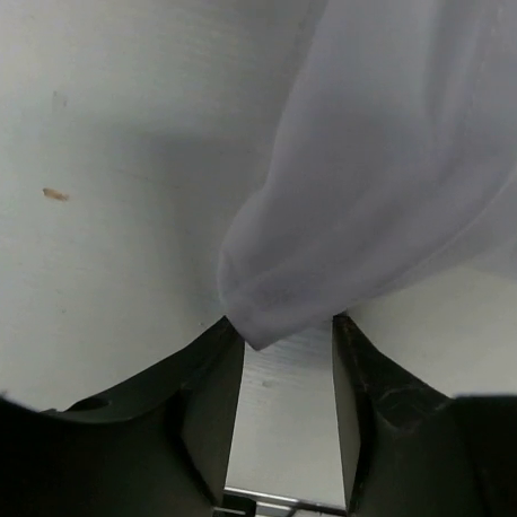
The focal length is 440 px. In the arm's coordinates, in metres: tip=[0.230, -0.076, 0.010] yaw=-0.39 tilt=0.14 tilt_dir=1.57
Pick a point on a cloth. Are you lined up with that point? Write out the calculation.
Cloth: pixel (429, 106)
Where the gripper would land: (286, 325)
Error right in the picture ≈ 0.033 m
Error up in the picture ≈ 0.076 m
Picture right, in the arm's axes = (cos(yaw), sin(yaw)) = (cos(-0.39), sin(-0.39)) = (0.925, -0.380)
Picture up, in the arm's axes = (-sin(yaw), cos(yaw)) = (0.380, 0.925)
Move = error right × picture right + error up × picture up = 0.033 × (0.925, -0.380) + 0.076 × (0.380, 0.925) = (0.059, 0.058) m
Target = tip + move = (0.230, -0.076) + (0.059, 0.058) = (0.289, -0.018) m
Length of the move = √(0.059² + 0.058²) = 0.083 m
Lined up (within 0.02 m)? 0.083 ≥ 0.02, so no
